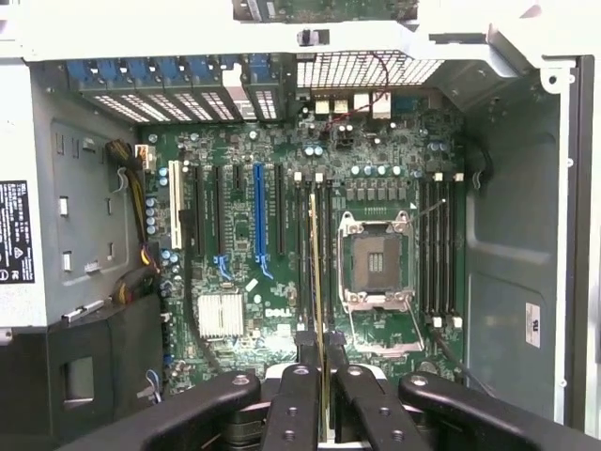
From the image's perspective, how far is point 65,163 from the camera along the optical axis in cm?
25.6

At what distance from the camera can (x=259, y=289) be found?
1.239ft

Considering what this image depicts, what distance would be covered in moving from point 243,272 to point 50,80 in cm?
22.4

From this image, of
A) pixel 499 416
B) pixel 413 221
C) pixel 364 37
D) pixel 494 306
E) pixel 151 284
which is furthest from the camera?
pixel 413 221

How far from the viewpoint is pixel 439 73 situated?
11.69 inches

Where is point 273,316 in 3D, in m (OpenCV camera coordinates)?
(-0.026, 0.088, 0.378)

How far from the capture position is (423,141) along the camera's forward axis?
0.371 m

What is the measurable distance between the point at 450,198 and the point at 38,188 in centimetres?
34.6

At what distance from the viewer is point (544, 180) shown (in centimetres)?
25.5

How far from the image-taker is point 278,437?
73 millimetres

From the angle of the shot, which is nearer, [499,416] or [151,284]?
[499,416]

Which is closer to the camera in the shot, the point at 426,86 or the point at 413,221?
the point at 426,86

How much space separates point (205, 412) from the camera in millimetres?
87

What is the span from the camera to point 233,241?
1.232ft

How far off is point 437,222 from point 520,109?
0.132 m

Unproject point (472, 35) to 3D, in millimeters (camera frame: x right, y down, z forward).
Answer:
(111, -125, 234)

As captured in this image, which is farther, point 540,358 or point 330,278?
point 330,278

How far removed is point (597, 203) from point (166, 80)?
29.3cm

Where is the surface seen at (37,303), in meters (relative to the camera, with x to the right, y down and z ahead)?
(-0.167, 0.047, 0.232)

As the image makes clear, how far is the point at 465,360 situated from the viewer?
1.251ft

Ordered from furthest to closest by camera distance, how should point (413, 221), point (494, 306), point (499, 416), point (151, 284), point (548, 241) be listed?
point (413, 221), point (151, 284), point (494, 306), point (548, 241), point (499, 416)

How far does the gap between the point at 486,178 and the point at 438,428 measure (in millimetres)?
294

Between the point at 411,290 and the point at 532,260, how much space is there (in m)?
0.127
